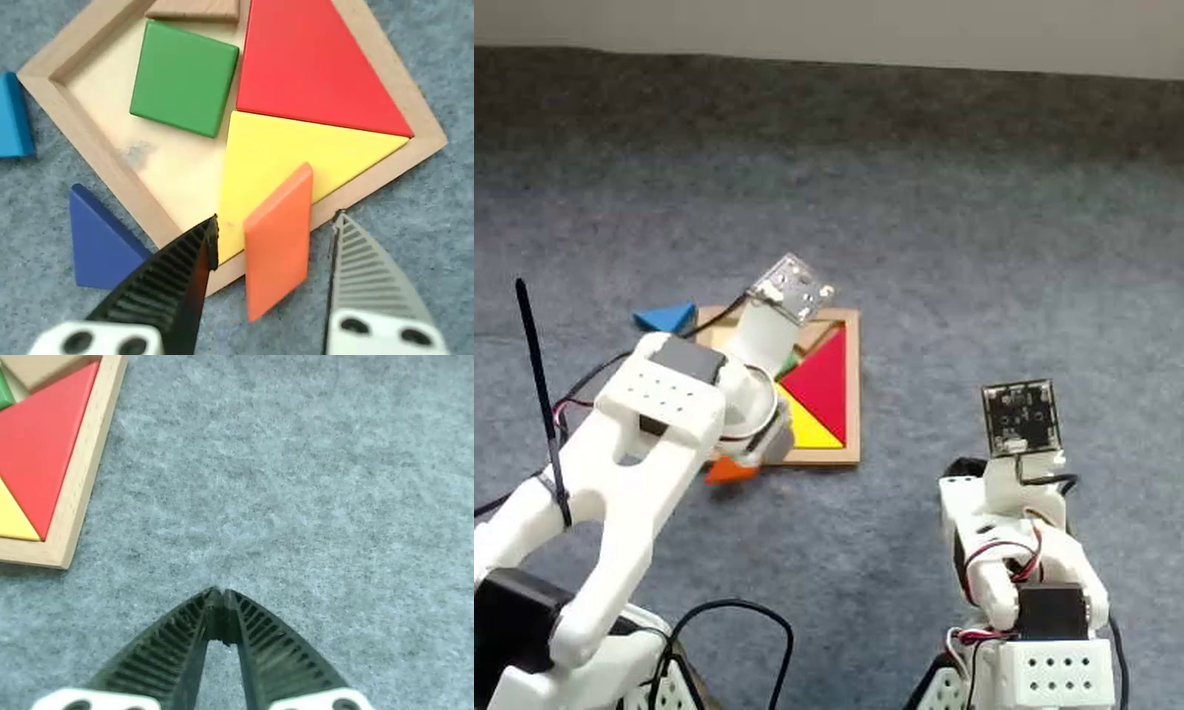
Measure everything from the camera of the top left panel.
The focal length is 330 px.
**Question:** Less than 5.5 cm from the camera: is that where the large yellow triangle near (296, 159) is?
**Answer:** No.

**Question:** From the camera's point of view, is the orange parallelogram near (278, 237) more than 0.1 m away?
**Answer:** Yes.

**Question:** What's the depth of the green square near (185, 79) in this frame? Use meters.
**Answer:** About 0.126 m.

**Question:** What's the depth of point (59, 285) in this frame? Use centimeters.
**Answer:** About 16.3 cm.

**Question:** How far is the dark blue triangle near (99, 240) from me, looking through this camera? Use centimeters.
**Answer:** About 14.6 cm.

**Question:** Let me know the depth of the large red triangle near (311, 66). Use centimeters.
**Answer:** About 12.2 cm.

